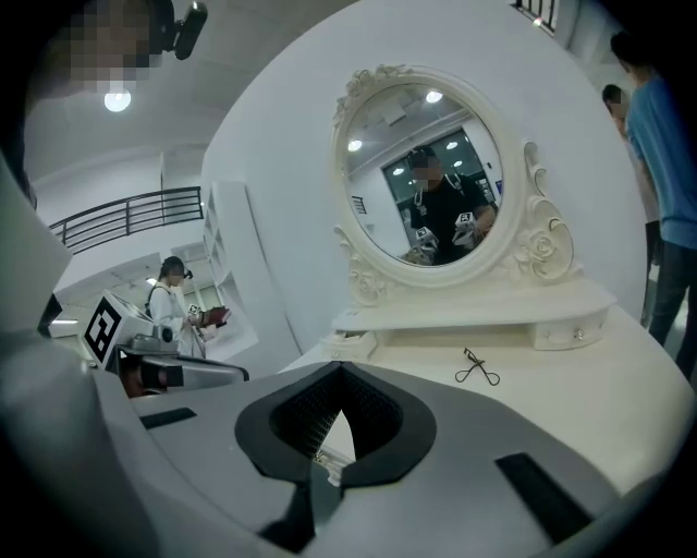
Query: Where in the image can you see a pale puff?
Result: There isn't a pale puff in this view.
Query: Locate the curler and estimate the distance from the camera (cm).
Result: column 477, row 365, 26.9 centimetres
